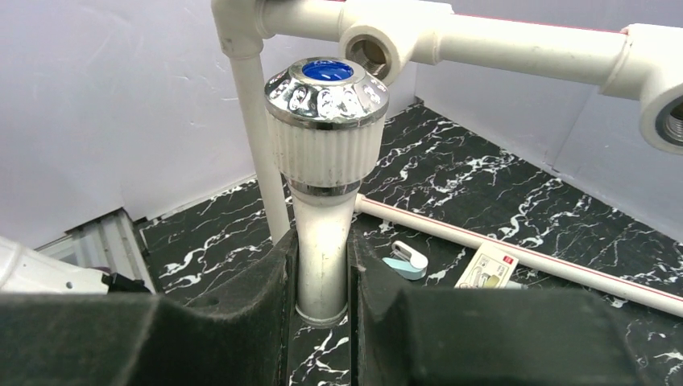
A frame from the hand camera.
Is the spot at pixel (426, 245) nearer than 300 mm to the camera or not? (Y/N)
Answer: N
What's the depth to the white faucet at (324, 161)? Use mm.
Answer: roughly 98 mm
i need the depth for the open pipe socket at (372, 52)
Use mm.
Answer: roughly 194 mm
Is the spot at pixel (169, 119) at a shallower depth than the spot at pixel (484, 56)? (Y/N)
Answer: N
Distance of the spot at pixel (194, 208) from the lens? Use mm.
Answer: roughly 648 mm
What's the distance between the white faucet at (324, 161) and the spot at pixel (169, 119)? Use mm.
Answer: roughly 598 mm
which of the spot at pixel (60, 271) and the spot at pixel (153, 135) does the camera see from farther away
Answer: the spot at pixel (153, 135)
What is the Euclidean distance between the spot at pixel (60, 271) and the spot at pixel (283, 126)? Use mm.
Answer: roughly 337 mm
